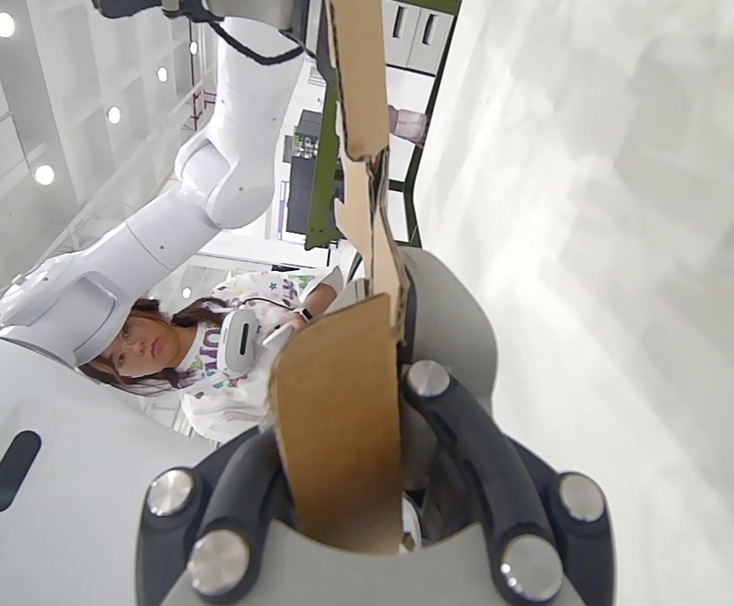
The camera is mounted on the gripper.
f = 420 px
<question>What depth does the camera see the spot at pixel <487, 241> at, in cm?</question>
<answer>About 39 cm.</answer>
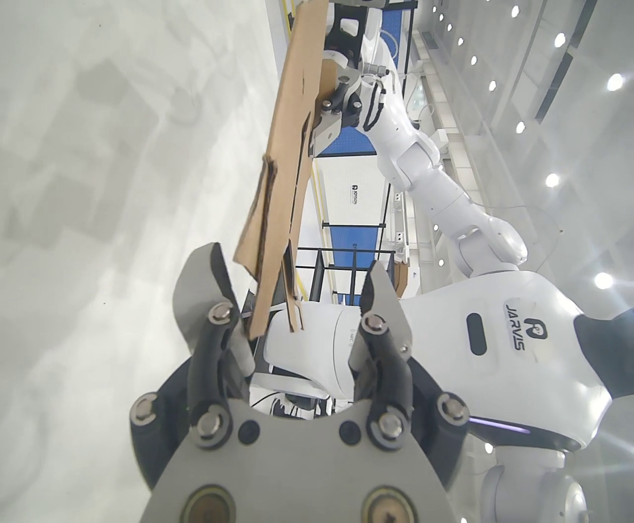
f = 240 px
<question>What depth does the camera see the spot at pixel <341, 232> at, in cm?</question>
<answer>About 396 cm.</answer>
